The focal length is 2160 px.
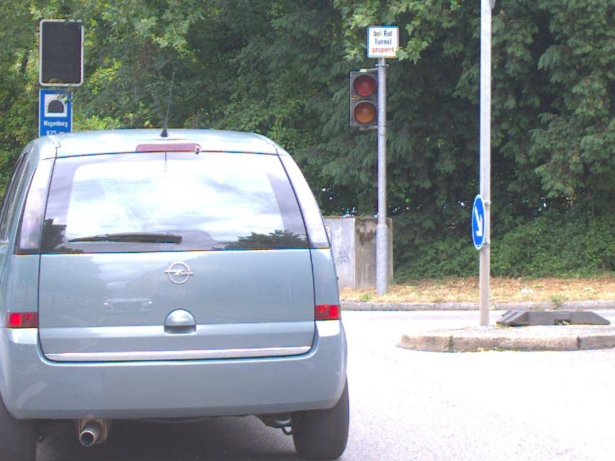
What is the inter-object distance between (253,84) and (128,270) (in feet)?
83.0

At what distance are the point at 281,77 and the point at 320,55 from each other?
8.26 ft

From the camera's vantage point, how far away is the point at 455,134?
31.0 metres

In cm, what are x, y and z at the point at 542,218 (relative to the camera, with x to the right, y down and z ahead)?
(340, -17, 3140)

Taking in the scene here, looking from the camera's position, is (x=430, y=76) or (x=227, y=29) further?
(x=227, y=29)

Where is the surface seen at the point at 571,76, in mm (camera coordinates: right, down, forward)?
(3549, -2057, 29177)

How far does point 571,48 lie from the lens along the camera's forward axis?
2798 centimetres

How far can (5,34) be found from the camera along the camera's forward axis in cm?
3815

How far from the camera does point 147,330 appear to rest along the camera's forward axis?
9.08 m

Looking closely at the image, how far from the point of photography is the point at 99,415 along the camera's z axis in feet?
29.7

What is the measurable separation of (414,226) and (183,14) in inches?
220

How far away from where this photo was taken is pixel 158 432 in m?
9.04

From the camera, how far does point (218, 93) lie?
112 feet

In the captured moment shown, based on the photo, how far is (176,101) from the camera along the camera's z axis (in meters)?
34.8

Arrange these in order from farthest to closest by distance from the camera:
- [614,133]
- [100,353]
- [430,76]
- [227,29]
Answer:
[227,29] → [430,76] → [614,133] → [100,353]

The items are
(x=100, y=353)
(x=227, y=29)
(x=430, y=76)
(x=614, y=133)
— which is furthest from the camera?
(x=227, y=29)

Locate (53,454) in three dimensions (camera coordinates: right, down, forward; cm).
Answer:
(-109, 95, 926)

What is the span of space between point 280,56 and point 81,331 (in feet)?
79.1

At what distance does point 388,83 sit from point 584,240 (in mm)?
3557

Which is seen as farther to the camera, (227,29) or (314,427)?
(227,29)

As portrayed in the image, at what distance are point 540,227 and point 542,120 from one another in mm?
2099

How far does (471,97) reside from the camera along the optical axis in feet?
97.6
